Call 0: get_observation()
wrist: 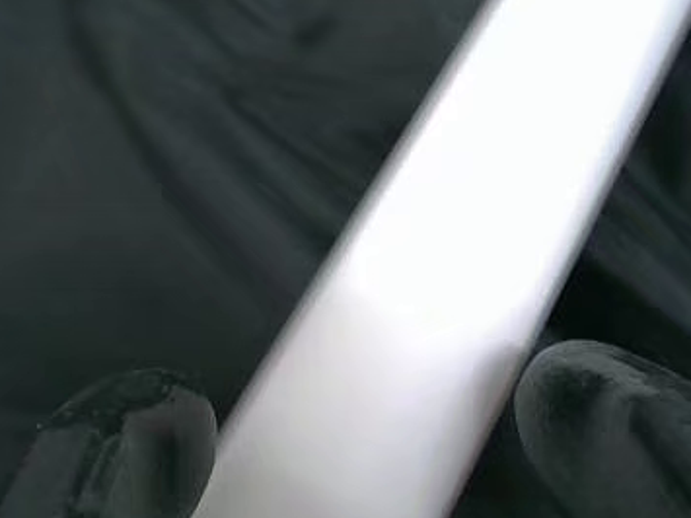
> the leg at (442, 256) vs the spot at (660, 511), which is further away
the leg at (442, 256)
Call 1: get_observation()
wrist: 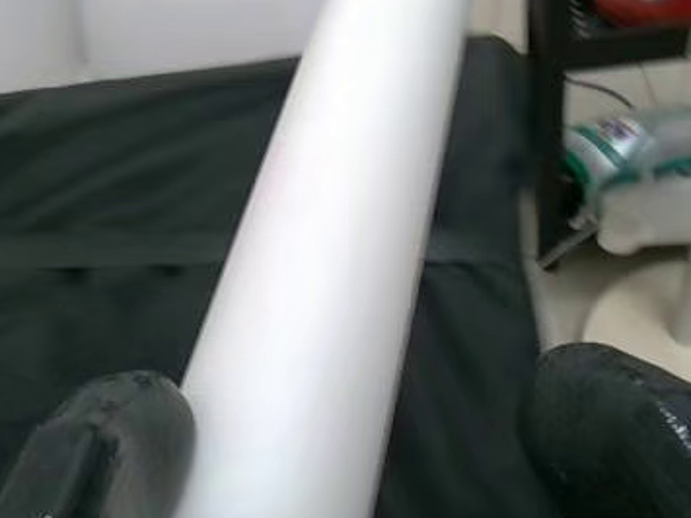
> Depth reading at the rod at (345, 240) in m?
0.127 metres
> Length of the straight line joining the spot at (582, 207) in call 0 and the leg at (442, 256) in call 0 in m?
0.027 metres
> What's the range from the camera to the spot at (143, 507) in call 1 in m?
0.080 metres
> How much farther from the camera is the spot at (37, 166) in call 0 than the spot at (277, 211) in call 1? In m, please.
0.035 metres
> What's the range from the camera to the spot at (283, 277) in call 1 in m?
0.122 metres
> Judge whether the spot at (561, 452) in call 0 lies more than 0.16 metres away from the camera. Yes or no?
no
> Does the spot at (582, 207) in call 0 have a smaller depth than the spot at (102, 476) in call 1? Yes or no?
no
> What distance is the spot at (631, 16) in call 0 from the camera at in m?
0.147 metres
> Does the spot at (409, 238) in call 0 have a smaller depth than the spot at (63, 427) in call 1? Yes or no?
no
